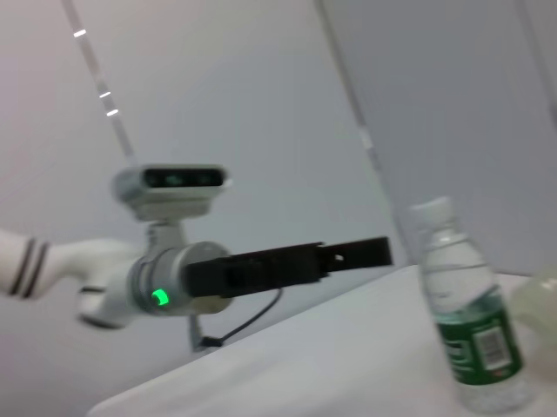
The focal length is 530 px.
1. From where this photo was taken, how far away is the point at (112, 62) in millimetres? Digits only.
828
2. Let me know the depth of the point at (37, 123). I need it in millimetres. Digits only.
794
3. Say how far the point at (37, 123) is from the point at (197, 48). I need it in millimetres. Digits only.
274
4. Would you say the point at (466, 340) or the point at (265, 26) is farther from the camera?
point at (265, 26)
